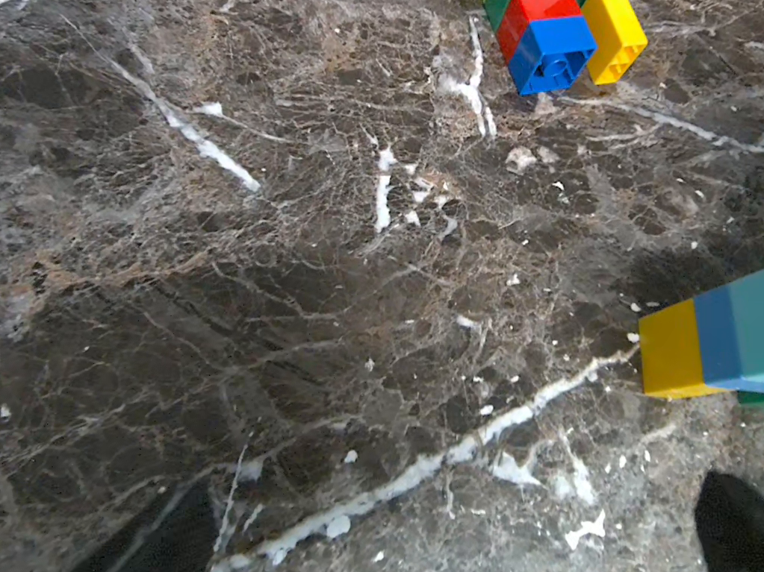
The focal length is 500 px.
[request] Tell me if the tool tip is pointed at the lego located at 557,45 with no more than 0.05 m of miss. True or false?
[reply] false
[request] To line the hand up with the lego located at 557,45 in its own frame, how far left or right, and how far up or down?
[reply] right: 0.053 m, up: 0.047 m
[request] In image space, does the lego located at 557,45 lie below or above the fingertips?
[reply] above
